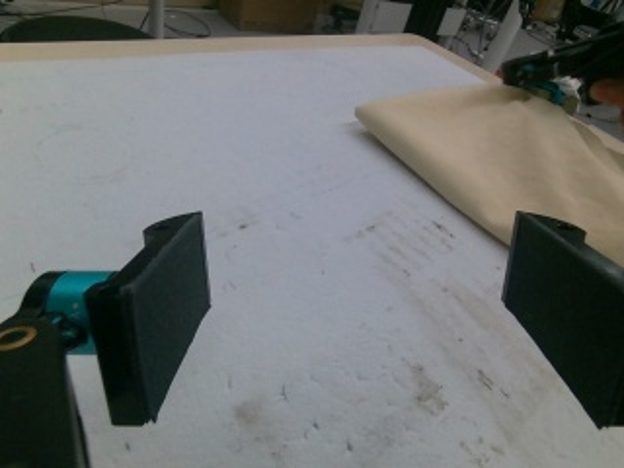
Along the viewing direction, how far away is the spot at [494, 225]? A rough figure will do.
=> It's roughly 266 mm from the lens.
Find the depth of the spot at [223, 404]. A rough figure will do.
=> Depth: 151 mm.
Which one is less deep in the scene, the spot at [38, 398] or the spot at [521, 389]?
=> The spot at [38, 398] is closer.
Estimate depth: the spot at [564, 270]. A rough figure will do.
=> I'd estimate 84 mm.
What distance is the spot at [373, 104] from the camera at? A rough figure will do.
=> Looks like 326 mm.
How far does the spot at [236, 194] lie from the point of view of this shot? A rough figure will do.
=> 240 mm or so.
